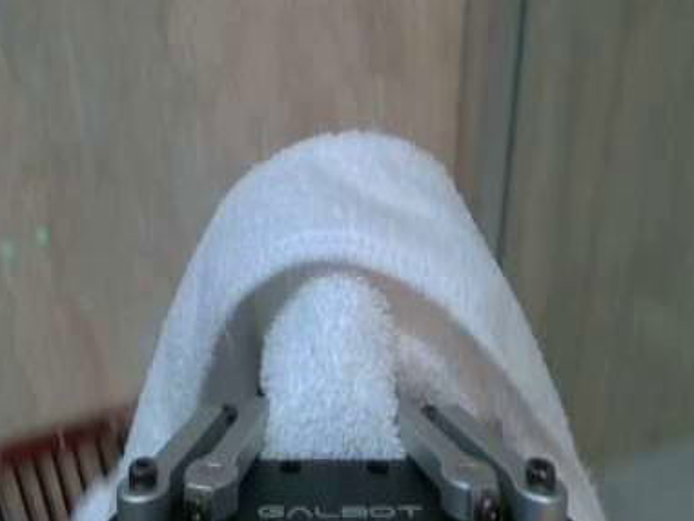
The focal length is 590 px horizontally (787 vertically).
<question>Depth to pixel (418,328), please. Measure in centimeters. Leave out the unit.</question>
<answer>17</answer>
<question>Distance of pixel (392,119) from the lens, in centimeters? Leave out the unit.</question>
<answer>52</answer>
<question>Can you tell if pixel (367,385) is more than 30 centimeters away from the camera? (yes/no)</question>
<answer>no</answer>
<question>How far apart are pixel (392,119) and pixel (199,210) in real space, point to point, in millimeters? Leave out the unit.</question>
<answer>179</answer>
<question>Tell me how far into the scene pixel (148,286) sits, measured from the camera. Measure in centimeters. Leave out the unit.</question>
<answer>50</answer>
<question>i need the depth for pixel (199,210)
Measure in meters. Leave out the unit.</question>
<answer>0.49</answer>
